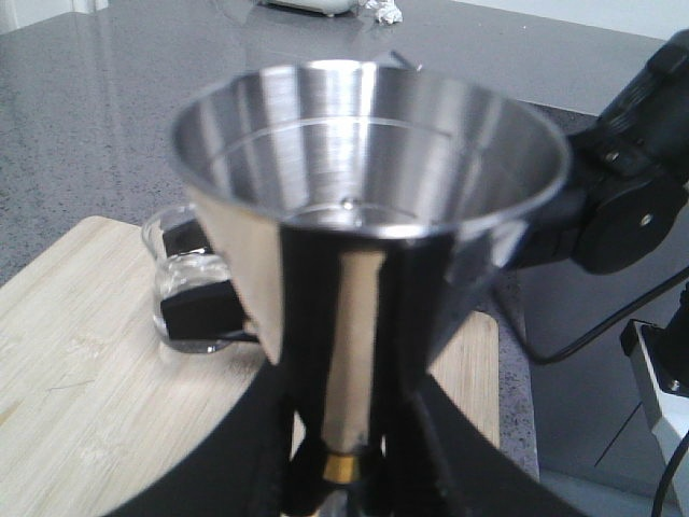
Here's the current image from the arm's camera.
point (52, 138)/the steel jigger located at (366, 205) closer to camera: the steel jigger located at (366, 205)
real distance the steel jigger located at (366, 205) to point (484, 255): 50 mm
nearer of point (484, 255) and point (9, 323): point (484, 255)
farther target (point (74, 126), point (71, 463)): point (74, 126)
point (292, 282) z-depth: 61 mm
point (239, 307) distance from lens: 226 mm
